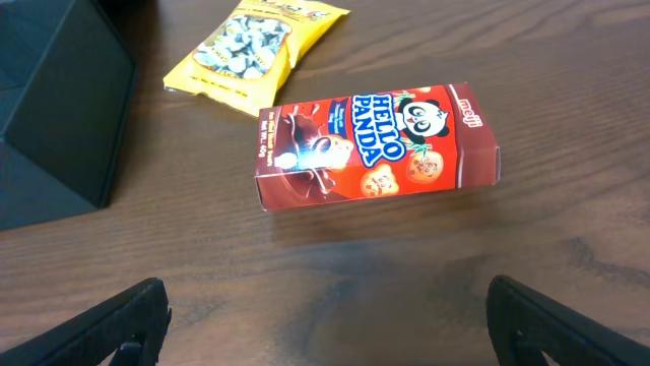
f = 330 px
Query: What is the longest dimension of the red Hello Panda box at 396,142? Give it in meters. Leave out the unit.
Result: 0.137
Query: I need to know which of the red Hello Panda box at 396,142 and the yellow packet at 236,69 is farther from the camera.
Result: yellow packet
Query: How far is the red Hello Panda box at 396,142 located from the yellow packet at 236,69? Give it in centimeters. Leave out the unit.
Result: 16.3
